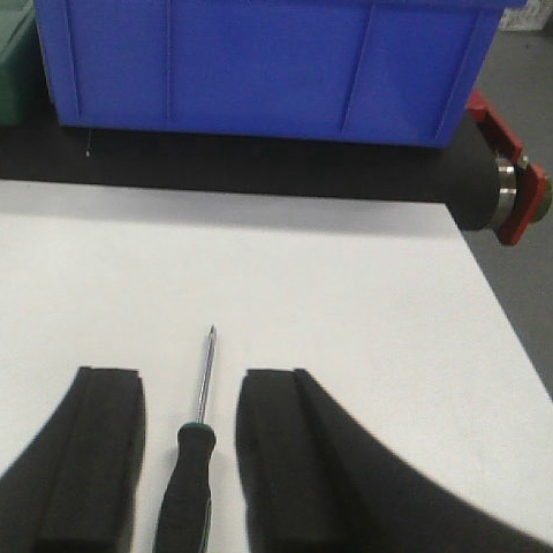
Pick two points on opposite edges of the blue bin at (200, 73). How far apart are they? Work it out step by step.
True span ≈ 43.8 cm
Edges: (47, 73), (477, 73)
Apparent span = 477 − 47 = 430 px
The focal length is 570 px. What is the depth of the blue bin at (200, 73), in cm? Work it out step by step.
Distance from the camera = focal length × true span ÷ apparent span = 570 × 43.8 ÷ 430 = 58.1 cm
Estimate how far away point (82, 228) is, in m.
0.565
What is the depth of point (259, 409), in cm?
9.7
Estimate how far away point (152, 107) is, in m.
0.622
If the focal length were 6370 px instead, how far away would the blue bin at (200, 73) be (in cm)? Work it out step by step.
Distance from the camera = focal length × true span ÷ apparent span = 6370 × 43.8 ÷ 430 = 648.9 cm
